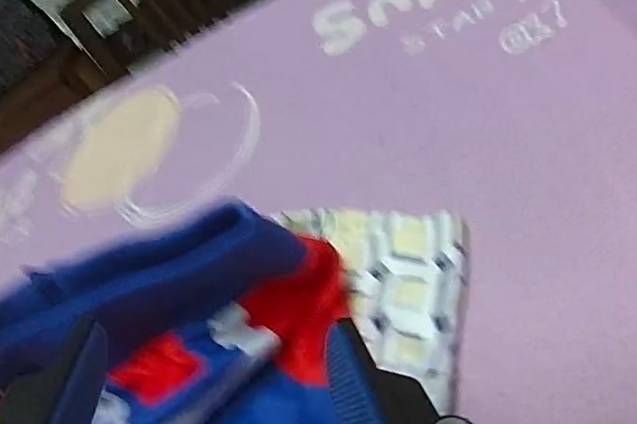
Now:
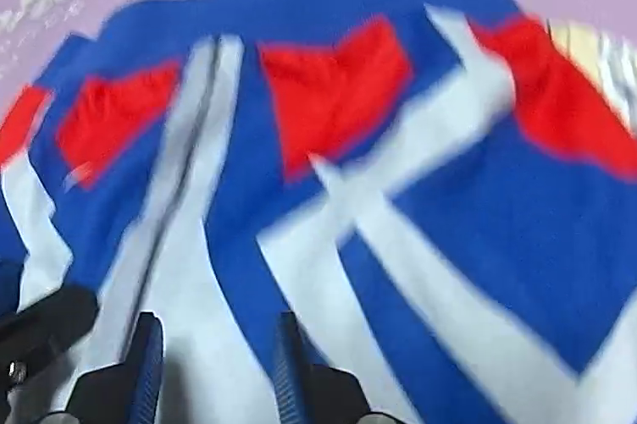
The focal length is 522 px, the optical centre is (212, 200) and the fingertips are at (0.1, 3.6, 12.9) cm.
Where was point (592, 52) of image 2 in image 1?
[359, 234]
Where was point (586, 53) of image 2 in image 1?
[353, 237]
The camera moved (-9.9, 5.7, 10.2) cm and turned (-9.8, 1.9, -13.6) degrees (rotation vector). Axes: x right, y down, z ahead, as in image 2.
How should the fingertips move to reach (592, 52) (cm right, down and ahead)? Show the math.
Match in image 1: (359, 234)
Lens distortion: too large to triangulate
Depth ≈ 18.5 cm
Right of the camera ≈ 17.4 cm
Down from the camera ≈ -6.8 cm
Offset = (right, down, depth) - fingertips = (17.4, -6.8, 18.5) - (0.1, 3.6, 12.9) = (17.3, -10.4, 5.6) cm
Would the fingertips close on that exact spot? no
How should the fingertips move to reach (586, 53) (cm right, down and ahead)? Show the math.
Match in image 1: (353, 237)
Lens distortion: too large to triangulate
Depth ≈ 18.7 cm
Right of the camera ≈ 17.2 cm
Down from the camera ≈ -6.7 cm
Offset = (right, down, depth) - fingertips = (17.2, -6.7, 18.7) - (0.1, 3.6, 12.9) = (17.1, -10.3, 5.8) cm
Would the fingertips close on that exact spot? no
